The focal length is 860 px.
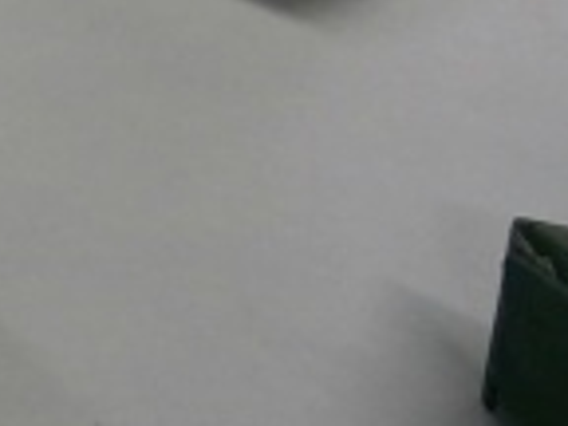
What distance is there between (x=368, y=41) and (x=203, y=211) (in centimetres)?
4.0

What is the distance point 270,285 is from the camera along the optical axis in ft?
0.37

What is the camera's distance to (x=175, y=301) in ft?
0.36

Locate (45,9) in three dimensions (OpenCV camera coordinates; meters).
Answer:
(-0.036, -0.031, 0.127)

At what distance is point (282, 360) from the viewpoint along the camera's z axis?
10.9cm

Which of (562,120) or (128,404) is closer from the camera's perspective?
(128,404)

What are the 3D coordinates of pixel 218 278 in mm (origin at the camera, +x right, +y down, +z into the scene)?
(-9, 8, 113)

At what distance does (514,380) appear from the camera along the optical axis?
9.5 cm

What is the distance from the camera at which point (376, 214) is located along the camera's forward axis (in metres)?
0.12

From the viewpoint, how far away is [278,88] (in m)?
0.13

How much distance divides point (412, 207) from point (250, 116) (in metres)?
0.03

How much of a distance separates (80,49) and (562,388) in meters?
0.08

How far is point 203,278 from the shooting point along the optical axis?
0.11 metres

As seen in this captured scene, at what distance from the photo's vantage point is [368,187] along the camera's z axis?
0.407 feet

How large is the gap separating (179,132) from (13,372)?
0.137ft

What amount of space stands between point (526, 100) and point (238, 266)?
52 millimetres

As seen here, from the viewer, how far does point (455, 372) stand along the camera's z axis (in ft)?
0.37

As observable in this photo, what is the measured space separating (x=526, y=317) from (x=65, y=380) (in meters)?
0.05

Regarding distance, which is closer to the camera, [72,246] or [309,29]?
[72,246]

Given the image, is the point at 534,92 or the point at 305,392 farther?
the point at 534,92

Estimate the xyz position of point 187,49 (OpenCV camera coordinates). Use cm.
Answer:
(-1.5, -2.5, 12.9)
